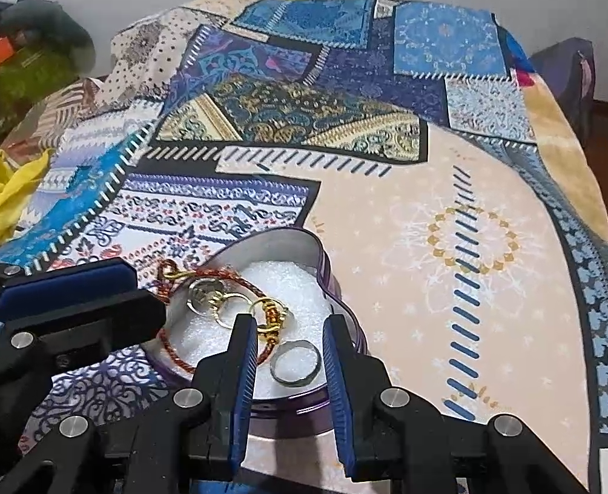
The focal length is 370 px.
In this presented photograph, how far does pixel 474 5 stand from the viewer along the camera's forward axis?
3.470 feet

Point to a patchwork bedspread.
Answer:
(466,173)

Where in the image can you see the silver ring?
(292, 363)

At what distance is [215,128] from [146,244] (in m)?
0.123

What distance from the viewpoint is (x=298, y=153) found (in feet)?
0.916

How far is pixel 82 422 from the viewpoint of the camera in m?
0.063

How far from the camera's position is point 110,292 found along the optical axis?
0.122 m

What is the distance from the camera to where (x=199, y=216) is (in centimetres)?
26.2

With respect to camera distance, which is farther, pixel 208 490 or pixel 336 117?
pixel 336 117

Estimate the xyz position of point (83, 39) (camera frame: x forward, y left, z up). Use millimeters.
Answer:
(1315, 1013, 959)

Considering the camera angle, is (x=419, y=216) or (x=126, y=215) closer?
(x=419, y=216)

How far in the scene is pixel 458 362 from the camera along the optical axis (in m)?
0.151

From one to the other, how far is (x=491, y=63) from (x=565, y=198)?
299mm

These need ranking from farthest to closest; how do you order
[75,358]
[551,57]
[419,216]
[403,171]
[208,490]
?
[551,57]
[403,171]
[419,216]
[208,490]
[75,358]

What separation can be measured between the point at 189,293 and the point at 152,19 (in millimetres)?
629

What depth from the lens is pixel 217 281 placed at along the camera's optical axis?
0.603 ft

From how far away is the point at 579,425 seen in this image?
114 millimetres

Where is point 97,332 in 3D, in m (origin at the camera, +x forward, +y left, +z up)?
(0.094, 0.059, -0.025)

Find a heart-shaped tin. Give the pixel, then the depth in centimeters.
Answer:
(327, 268), 17.4 centimeters

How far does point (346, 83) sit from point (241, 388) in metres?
0.523
